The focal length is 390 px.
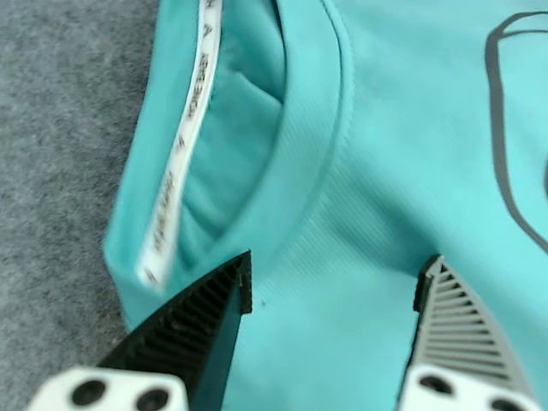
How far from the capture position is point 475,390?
2.78 inches

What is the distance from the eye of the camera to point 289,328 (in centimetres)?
14.3

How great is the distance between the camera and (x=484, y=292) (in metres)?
0.132

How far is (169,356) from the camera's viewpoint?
3.38 inches

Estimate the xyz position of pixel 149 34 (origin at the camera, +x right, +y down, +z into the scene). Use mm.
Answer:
(-54, -77, 180)

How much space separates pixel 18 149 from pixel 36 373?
102 mm

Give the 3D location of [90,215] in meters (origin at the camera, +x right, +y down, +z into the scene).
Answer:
(-0.080, 0.006, 0.177)

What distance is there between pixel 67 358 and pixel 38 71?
130mm

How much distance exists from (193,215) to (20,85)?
0.104 metres

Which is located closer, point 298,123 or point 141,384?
point 141,384

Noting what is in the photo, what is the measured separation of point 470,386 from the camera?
0.071 metres

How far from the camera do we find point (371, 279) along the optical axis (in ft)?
0.462

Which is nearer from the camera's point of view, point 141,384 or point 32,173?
point 141,384

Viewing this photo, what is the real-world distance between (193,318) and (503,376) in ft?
0.226

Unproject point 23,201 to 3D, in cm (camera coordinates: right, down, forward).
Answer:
(-10.9, 0.0, 17.5)

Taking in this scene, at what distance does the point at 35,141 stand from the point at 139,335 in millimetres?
127

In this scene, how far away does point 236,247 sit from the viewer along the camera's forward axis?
13.9cm

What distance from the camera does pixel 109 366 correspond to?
8.0 cm

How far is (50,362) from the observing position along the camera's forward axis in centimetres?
17.7

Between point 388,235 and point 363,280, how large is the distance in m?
0.019
